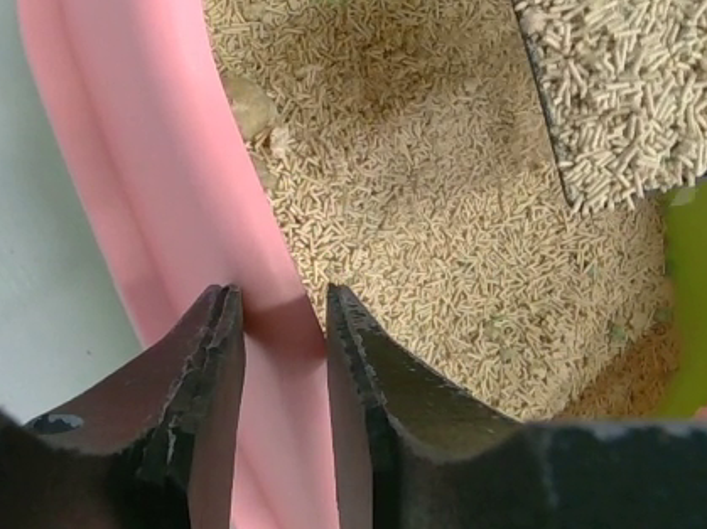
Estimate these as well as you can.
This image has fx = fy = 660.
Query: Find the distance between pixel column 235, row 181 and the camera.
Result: approx. 132 mm
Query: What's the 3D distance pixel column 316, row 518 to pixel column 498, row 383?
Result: approx. 169 mm
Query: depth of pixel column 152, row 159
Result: approx. 138 mm
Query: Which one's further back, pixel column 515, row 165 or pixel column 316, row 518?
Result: pixel column 515, row 165
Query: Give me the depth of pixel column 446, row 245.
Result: approx. 294 mm
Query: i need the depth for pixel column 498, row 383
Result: approx. 313 mm
